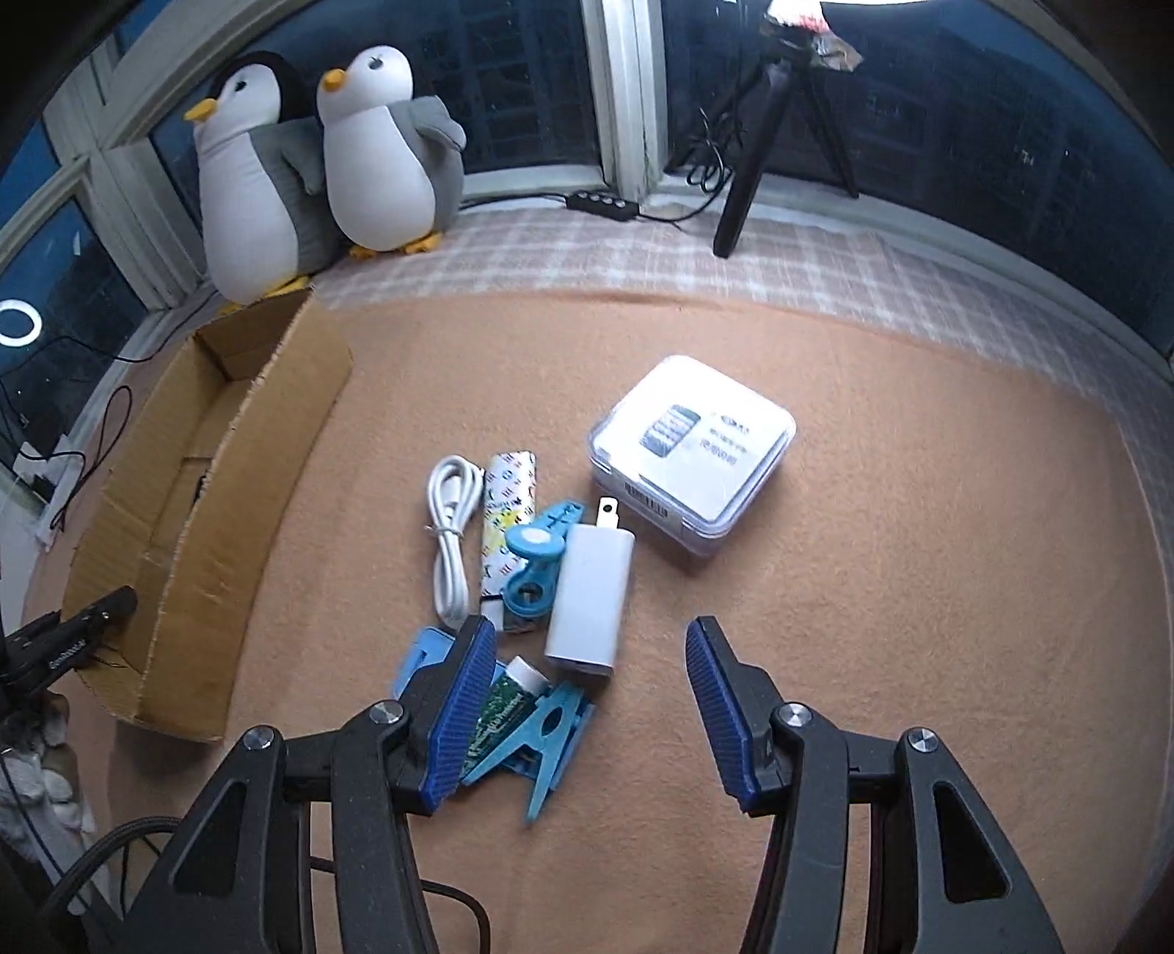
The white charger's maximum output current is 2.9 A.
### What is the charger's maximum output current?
The charger's maximum output current is 2.9 A.

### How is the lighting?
Bright lamp light indoors, dark outside.

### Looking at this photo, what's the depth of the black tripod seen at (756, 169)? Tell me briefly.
The black tripod seen at (756, 169) lies at roughly 0.231 m from the camera.

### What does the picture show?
A black gripper with blue pads faces a white charger, a cable, blue clips and a clear-edged square case on an orange-brown cloth, with a cardboard box and two plush penguins near the windows.

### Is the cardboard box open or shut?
The cardboard box is open at the top.

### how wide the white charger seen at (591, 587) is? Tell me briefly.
In reality, the white charger seen at (591, 587) is 0.023 m wide.

